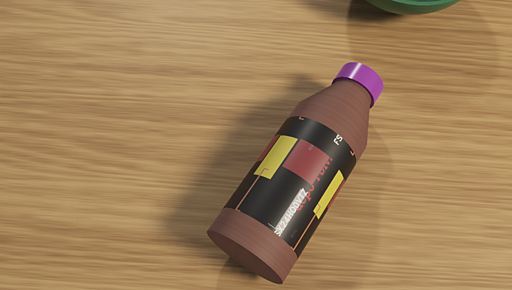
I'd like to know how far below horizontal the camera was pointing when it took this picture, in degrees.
65 deg
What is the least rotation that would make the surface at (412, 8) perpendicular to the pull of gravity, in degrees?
78 deg
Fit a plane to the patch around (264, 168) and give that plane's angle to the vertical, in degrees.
52 deg
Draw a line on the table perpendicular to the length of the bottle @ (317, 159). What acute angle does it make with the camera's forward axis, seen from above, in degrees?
57 deg
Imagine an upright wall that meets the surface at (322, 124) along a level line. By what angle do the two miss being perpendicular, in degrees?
5 deg
